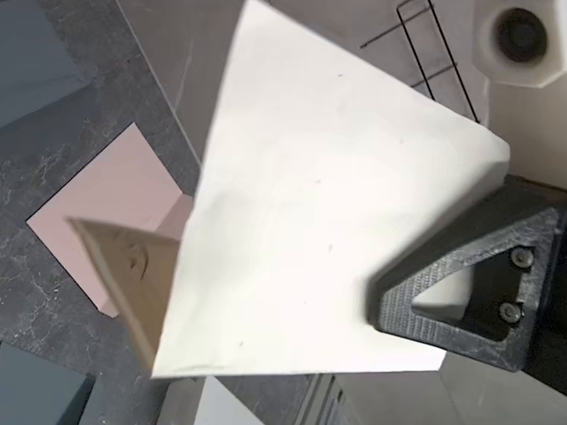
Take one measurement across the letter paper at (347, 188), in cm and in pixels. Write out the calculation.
Real size: about 8.4 cm
Edge pixels: (300, 374), (378, 68)
Size in the image = sqrt((378 - 300)^2 + (374 - 68)^2) = 316 px
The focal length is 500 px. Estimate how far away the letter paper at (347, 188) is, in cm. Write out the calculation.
Depth = focal length * real size / size in the image = 500 * 8.4 / 316 = 13.3 cm
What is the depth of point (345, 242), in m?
0.147
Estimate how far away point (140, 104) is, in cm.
68.2
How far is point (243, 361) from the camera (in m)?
0.133
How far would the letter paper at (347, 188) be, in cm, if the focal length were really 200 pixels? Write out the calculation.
Depth = focal length * real size / size in the image = 200 * 8.4 / 316 = 5.3 cm
